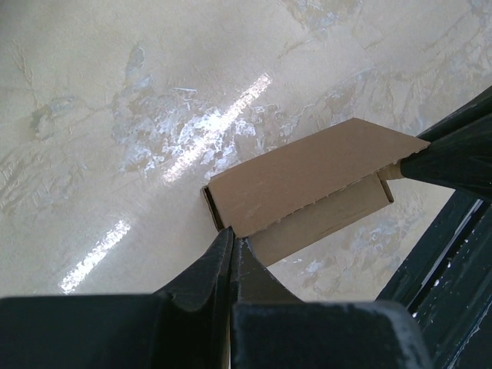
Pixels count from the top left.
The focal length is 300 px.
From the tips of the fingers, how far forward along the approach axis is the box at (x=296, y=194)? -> 0.7 inches.
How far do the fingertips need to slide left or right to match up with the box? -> 1.2 inches right.
